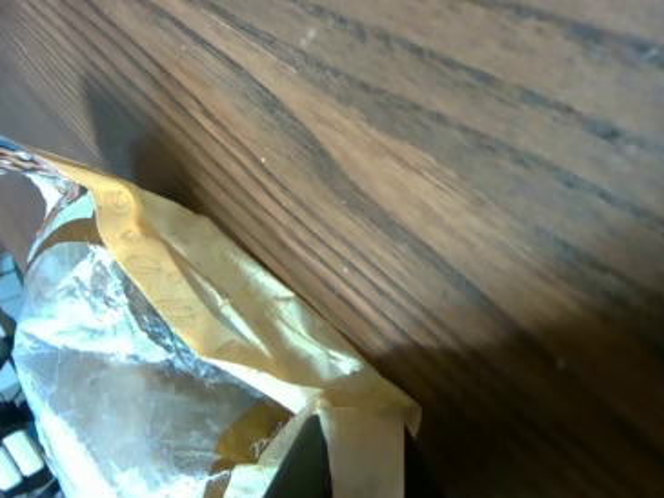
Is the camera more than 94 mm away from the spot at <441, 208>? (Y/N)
N

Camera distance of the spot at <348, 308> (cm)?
9.9 cm

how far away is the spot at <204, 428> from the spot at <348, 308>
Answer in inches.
1.5 in

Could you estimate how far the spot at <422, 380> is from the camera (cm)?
9.1 cm

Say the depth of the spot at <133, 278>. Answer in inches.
4.6 in

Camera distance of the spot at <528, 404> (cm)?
7.3 cm

